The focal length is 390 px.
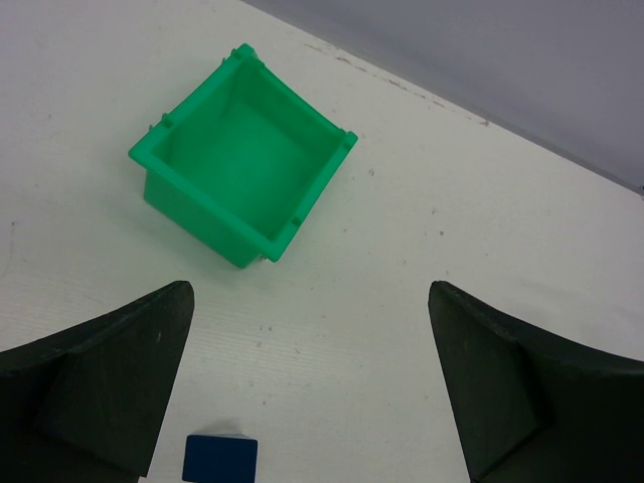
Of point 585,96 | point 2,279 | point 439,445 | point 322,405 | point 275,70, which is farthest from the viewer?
point 585,96

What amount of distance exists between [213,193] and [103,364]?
27.8cm

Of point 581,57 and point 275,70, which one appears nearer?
point 275,70

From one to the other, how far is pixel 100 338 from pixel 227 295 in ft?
0.800

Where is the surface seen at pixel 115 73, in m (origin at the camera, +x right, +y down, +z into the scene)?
(-0.192, -0.153, 0.349)

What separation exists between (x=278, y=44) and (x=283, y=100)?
0.386ft

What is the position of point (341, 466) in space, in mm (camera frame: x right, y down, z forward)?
(11, 186, 327)

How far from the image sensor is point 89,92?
0.333 metres

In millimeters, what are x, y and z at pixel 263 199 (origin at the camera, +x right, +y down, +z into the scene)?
(-62, -42, 371)

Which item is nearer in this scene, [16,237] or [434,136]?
[16,237]

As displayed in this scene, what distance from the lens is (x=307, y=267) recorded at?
372mm

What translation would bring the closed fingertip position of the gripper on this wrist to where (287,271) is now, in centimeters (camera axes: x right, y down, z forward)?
(-3.0, 0.0, 21.3)

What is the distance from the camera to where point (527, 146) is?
605mm

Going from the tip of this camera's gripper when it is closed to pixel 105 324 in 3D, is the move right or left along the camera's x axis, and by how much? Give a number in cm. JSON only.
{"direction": "left", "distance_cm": 4.9}

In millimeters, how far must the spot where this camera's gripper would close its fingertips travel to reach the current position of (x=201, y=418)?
199

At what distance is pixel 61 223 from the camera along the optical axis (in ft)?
0.957

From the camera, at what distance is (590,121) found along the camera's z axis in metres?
0.613

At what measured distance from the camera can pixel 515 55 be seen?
52.0 centimetres

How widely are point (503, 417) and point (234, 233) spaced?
0.216m

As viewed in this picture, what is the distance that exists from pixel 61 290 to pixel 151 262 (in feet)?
0.206

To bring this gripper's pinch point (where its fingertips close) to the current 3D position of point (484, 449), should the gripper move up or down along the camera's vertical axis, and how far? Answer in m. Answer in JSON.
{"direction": "down", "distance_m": 0.029}

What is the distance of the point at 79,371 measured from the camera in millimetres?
82

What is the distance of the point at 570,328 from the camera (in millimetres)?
514

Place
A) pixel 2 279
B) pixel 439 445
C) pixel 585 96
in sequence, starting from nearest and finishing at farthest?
1. pixel 2 279
2. pixel 439 445
3. pixel 585 96

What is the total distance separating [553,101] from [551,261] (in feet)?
0.797

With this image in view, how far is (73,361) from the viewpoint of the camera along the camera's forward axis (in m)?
0.080

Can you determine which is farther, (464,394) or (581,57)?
(581,57)
